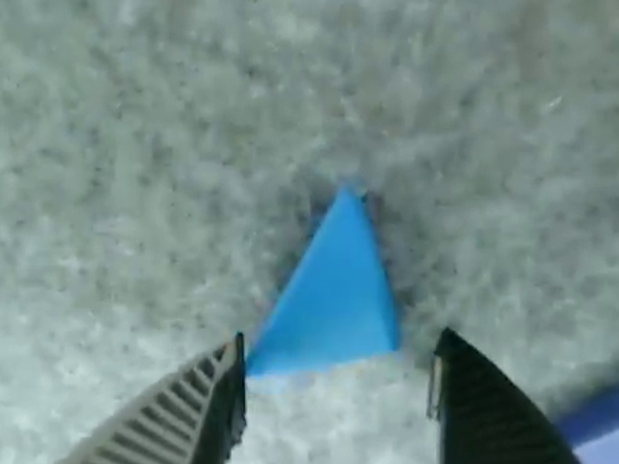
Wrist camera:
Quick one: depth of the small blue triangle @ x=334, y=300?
11.5 cm.
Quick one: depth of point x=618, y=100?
10.3 cm.
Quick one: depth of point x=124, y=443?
8.6 cm.
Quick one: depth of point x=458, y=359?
10.4 cm.
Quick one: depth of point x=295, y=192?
11.6 cm.
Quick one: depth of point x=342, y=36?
10.4 cm.
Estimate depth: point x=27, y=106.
11.6 cm.
